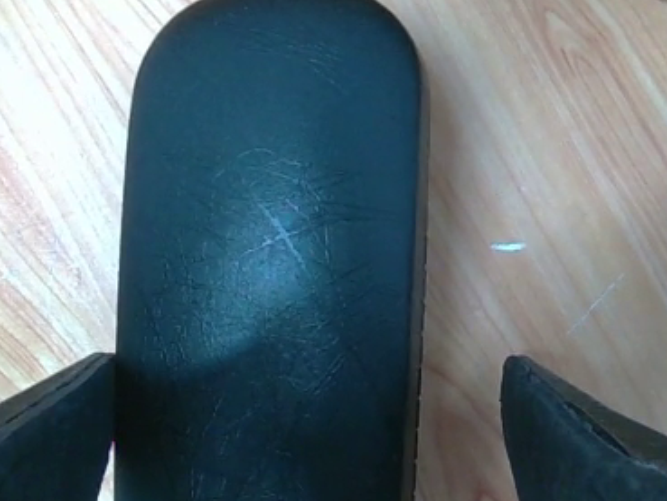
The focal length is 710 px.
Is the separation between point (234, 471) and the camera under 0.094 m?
no
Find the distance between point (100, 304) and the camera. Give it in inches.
That's 6.8 in.
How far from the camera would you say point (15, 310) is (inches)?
Somewhere near 7.0 in.
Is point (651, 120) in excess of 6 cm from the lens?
yes
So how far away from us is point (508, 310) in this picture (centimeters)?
Roughly 15.7 cm from the viewpoint.
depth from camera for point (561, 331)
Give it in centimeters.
15.5 cm.
